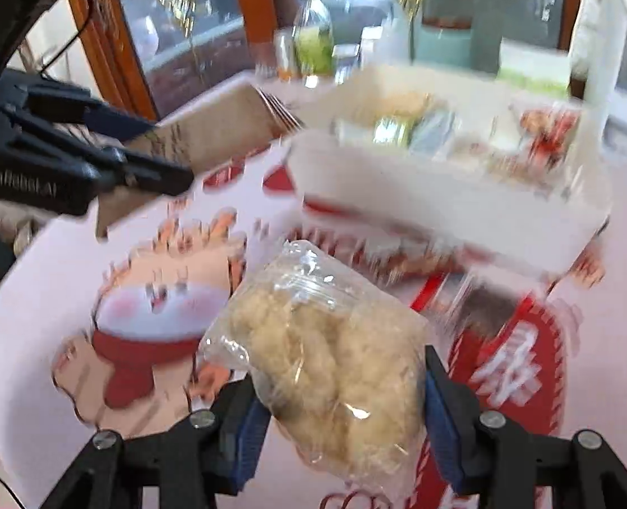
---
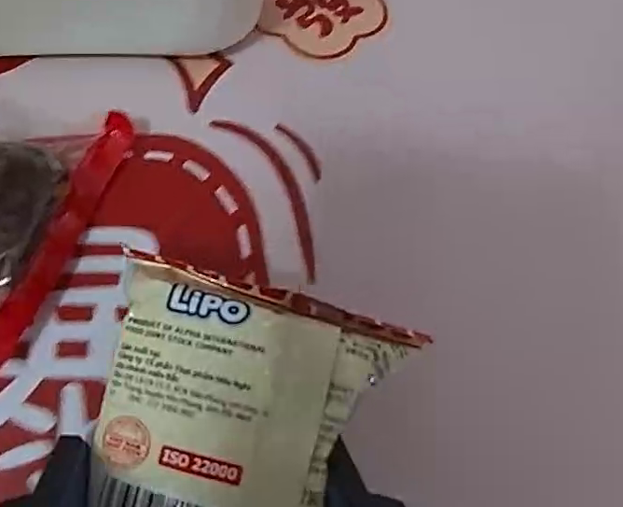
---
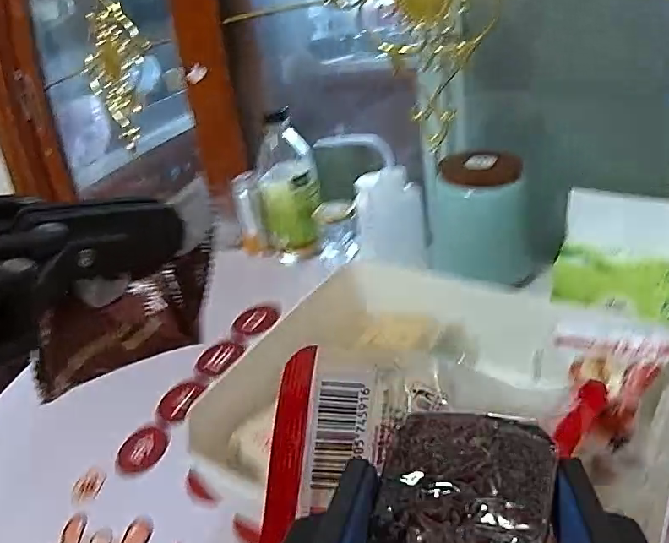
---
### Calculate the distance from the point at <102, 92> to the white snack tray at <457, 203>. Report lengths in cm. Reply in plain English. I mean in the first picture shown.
Just about 139.0 cm.

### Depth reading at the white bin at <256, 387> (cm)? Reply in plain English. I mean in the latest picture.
40.4 cm from the camera.

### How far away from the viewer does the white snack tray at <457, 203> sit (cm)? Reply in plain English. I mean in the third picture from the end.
It's about 25.7 cm away.

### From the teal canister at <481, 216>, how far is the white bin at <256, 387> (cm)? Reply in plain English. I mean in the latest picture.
Estimated: 27.3 cm.

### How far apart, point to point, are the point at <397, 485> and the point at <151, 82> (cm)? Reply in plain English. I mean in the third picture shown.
Best guess: 93.3 cm.

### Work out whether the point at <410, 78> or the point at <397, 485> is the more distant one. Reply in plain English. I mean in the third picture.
Looks like the point at <410, 78>.

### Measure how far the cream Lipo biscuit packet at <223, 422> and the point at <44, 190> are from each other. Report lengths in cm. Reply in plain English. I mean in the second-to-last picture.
Close to 7.0 cm.

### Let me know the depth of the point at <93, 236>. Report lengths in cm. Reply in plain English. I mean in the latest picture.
The point at <93, 236> sits about 13.7 cm away.

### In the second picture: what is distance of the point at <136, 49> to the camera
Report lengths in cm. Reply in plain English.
Close to 16.0 cm.

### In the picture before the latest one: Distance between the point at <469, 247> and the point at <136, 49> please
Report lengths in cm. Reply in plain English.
Straight line: 11.3 cm.

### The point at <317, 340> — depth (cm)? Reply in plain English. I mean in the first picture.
It's roughly 10.5 cm from the lens.

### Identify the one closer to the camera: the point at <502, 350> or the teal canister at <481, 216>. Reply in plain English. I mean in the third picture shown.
The point at <502, 350> sits closer.

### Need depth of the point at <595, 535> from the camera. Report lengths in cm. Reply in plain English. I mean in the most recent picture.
Approximately 7.4 cm.

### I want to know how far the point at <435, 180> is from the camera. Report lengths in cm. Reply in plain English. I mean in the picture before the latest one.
It's roughly 16.3 cm from the lens.

